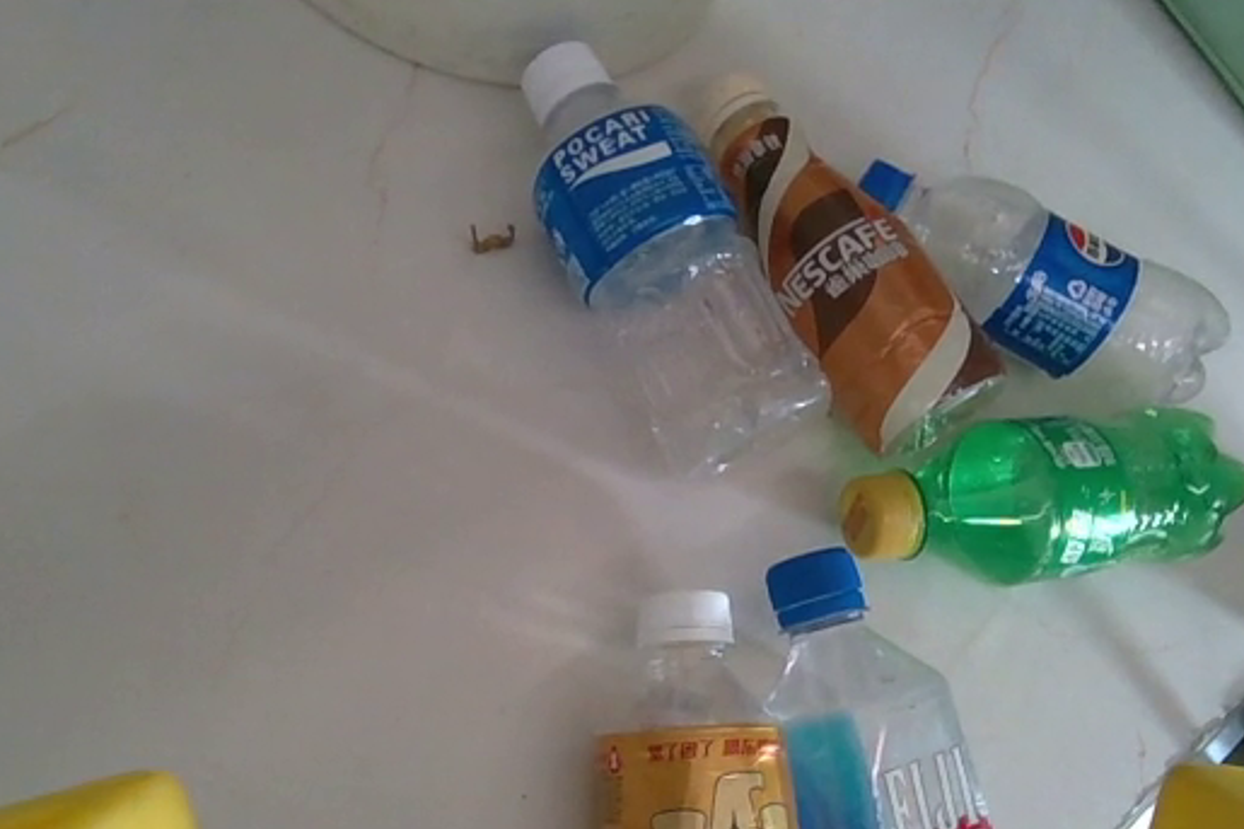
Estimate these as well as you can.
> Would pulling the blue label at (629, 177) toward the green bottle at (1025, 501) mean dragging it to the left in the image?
no
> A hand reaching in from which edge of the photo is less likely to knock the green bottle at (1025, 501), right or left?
left
